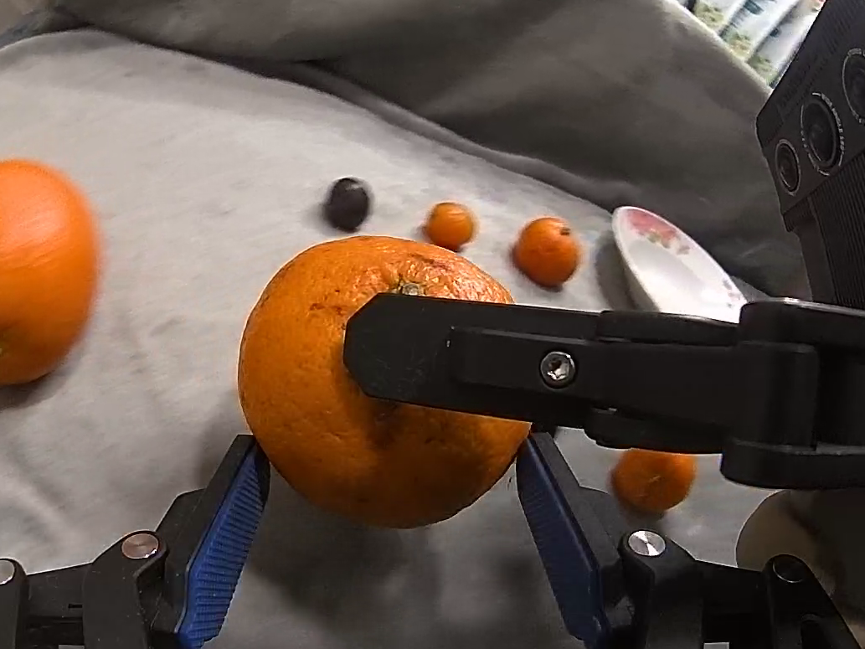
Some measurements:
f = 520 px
direction to move the smaller orange fruit at (545,250) to reach the large orange at (10,243), left or right: left
Against the large orange at (10,243), in depth from the camera, the smaller orange fruit at (545,250) is farther.
